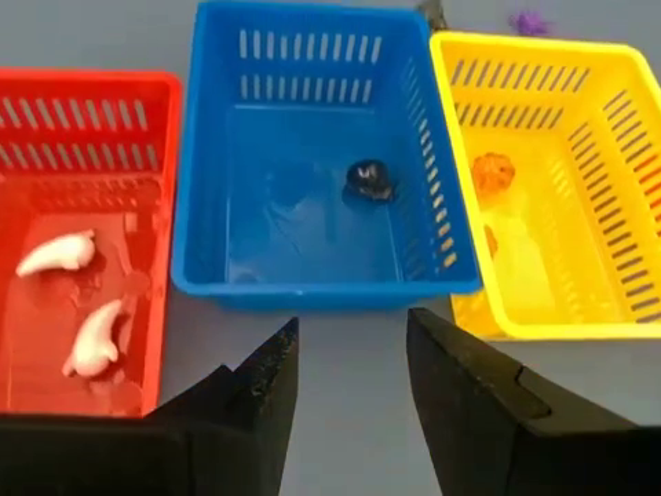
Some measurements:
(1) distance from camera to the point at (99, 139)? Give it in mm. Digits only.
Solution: 206
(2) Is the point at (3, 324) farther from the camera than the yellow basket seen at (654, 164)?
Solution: no
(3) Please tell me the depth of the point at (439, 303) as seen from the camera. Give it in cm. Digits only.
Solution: 21.9
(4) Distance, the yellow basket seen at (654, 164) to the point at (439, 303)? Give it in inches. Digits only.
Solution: 4.8
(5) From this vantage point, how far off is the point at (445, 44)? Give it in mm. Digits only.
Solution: 222
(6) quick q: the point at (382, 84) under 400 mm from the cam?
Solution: yes
